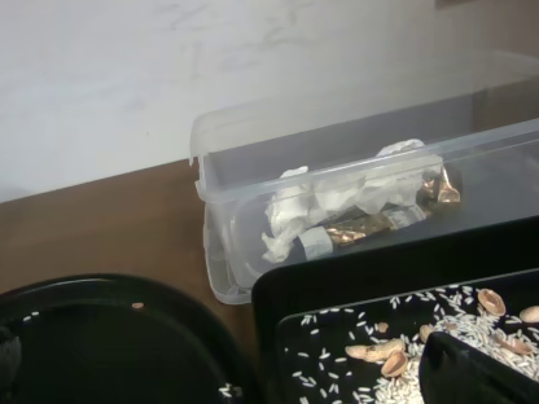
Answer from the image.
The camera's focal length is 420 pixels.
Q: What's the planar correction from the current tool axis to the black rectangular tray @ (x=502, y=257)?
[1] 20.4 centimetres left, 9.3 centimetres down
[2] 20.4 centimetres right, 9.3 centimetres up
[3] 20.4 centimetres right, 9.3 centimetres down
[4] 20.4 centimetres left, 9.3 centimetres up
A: [3] 20.4 centimetres right, 9.3 centimetres down
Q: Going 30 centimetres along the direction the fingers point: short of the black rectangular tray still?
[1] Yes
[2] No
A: [2] No
